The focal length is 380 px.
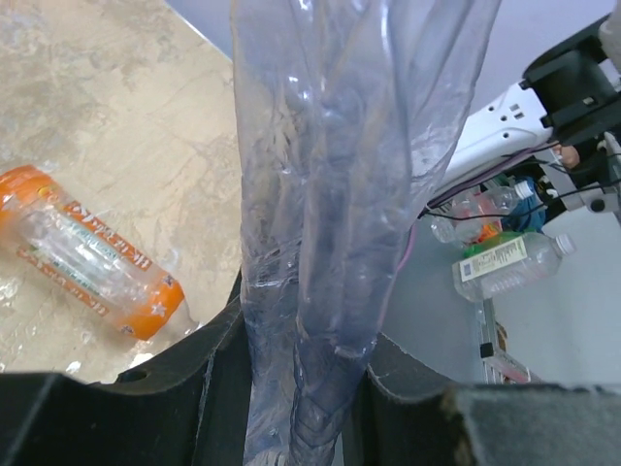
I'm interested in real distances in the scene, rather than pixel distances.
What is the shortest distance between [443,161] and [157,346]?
36.3 centimetres

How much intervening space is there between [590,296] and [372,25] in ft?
7.480

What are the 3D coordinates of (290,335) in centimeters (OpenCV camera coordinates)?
(-0.7, 2.8, 10.6)

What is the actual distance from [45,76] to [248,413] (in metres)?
0.459

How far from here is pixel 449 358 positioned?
69.2cm

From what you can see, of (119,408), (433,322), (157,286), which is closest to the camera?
(119,408)

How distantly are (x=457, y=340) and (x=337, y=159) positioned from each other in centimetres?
74.8

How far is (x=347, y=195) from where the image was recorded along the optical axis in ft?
0.254

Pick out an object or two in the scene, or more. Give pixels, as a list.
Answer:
- clear bottle (330, 194)

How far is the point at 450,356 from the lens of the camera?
2.285ft

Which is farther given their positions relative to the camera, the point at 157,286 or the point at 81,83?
the point at 81,83

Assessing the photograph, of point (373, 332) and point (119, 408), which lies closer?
point (119, 408)

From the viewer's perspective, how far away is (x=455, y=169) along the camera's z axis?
43.1 cm

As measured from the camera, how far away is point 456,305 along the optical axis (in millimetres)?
793

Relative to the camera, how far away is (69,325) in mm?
325

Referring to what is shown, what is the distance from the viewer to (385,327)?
60.5cm

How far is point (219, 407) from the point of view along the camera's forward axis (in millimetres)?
73

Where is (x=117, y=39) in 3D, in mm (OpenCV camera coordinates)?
(-262, -259, 492)
